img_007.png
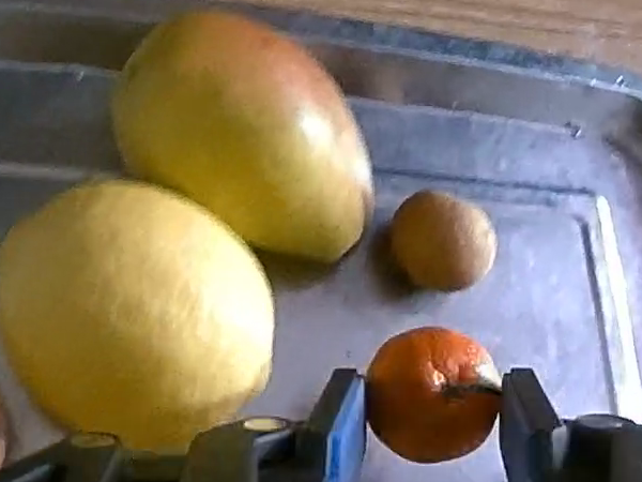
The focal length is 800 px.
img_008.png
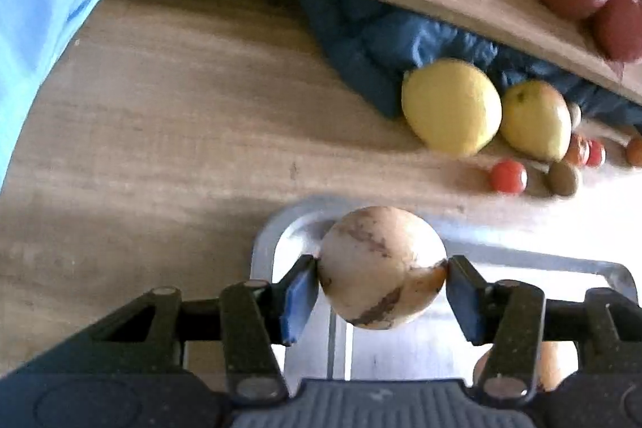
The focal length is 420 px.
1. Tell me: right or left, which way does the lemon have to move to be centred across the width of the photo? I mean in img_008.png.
left
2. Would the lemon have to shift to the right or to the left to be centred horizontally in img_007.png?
right
